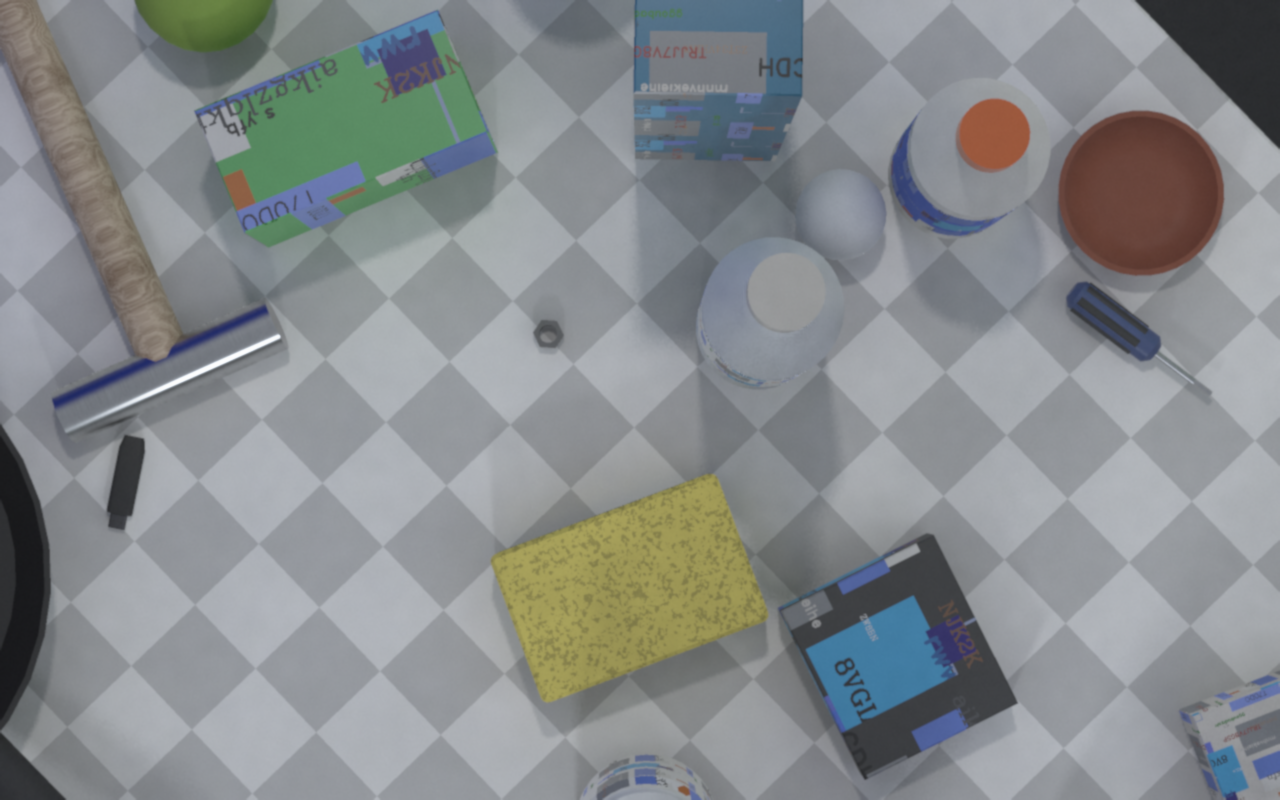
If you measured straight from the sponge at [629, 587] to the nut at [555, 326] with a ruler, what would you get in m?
~0.132 m

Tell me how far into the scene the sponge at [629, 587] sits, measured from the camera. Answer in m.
Maybe 1.124 m.

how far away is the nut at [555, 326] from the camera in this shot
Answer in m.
1.159 m, roughly.

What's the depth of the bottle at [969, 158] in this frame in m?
Looks like 1.025 m.

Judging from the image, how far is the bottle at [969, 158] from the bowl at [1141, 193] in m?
The distance is about 0.171 m.

